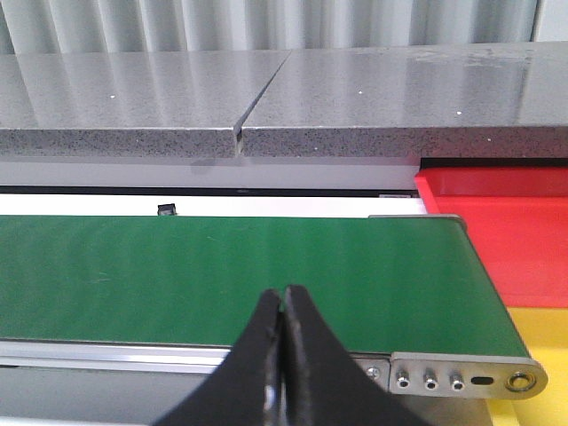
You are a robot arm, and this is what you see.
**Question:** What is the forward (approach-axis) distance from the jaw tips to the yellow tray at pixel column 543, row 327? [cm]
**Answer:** That'd be 17.6 cm.

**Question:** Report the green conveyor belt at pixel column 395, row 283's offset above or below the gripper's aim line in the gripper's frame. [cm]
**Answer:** It's 8.3 cm down.

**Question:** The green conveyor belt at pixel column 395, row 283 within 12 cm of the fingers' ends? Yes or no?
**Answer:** No

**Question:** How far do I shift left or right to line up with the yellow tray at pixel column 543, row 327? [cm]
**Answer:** Close to 19.0 cm to the right.

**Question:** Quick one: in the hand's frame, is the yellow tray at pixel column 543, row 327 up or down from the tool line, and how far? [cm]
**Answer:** Go 13.0 cm down.

